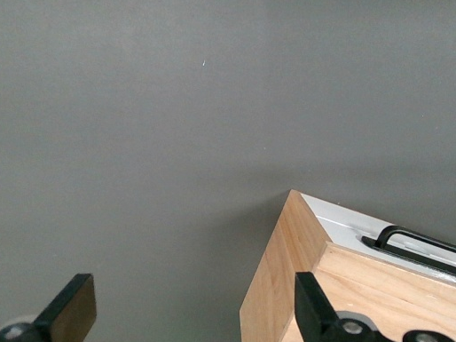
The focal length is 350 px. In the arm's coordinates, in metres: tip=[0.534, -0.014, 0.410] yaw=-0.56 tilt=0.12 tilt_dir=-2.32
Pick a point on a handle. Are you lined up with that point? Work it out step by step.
Handle: pixel (390, 230)
Spot straight below the gripper: (216, 152)
Error right in the image ≈ 0.227 m
Error up in the image ≈ -0.081 m
Image right, in the arm's axes = (cos(yaw), sin(yaw)) = (cos(-0.56), sin(-0.56)) = (0.847, -0.531)
Image up, in the arm's axes = (-sin(yaw), cos(yaw)) = (0.531, 0.847)
Move = error right × image right + error up × image up = 0.227 × (0.847, -0.531) + (-0.081) × (0.531, 0.847) = (0.149, -0.189) m
Target = tip + move = (0.534, -0.014) + (0.149, -0.189) = (0.683, -0.203) m
Length of the move = √(0.149² + (-0.189)²) = 0.241 m
Lined up (within 0.02 m)? 0.241 ≥ 0.02, so no
